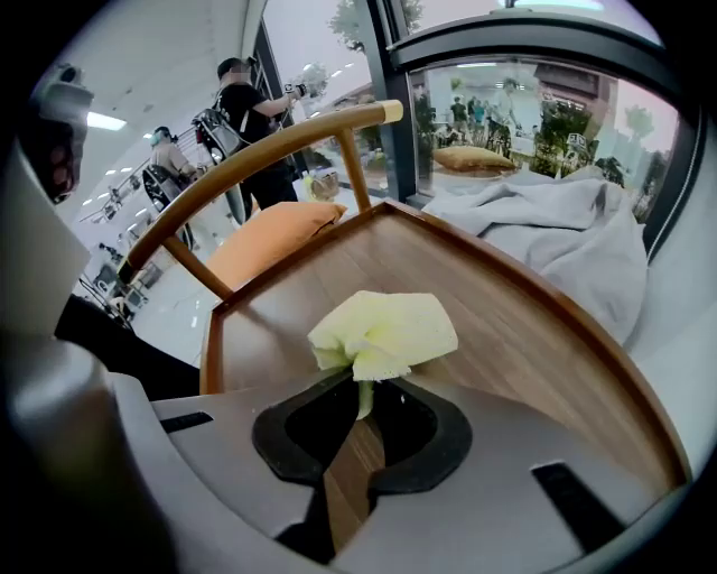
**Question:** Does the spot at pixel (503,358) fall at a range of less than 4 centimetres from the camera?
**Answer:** no

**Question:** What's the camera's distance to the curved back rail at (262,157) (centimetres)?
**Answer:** 12.8

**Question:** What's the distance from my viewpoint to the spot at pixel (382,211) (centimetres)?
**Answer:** 22.4

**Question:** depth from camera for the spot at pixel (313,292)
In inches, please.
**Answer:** 6.7

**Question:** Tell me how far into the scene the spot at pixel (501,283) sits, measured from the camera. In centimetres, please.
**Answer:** 12.1

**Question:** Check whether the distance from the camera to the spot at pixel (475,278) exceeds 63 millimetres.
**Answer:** yes

